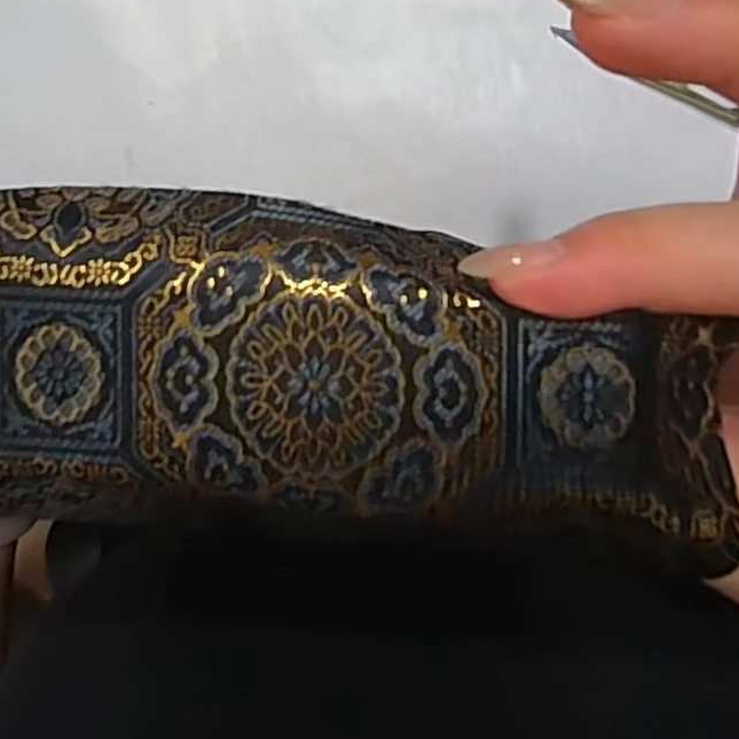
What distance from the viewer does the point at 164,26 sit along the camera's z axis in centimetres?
35.6

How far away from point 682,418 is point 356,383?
0.06 m

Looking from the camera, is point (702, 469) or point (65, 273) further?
point (702, 469)

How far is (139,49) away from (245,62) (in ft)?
0.19

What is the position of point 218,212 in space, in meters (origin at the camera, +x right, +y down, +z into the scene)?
(-0.029, -0.030, 0.138)

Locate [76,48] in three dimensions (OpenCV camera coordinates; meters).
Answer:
(-0.156, -0.170, 0.358)

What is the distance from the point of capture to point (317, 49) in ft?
1.18

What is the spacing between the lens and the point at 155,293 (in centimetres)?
13.2

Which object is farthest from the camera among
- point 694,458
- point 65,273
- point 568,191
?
point 568,191

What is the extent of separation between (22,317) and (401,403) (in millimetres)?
71

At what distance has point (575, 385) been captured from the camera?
0.14m

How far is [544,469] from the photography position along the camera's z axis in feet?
0.47

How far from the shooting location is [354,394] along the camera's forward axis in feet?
0.45

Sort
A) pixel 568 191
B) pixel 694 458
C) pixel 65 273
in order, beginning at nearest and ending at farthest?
1. pixel 65 273
2. pixel 694 458
3. pixel 568 191

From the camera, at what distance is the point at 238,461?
14.0 centimetres

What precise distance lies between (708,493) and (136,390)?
0.10 m

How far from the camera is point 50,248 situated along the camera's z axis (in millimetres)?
131

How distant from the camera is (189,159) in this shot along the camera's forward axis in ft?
1.22

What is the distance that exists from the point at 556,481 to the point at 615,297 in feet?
0.12

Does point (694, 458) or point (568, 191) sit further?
point (568, 191)

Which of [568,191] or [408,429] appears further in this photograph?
[568,191]

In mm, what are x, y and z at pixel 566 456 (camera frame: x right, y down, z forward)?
(33, 13, 143)

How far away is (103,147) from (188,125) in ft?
0.15
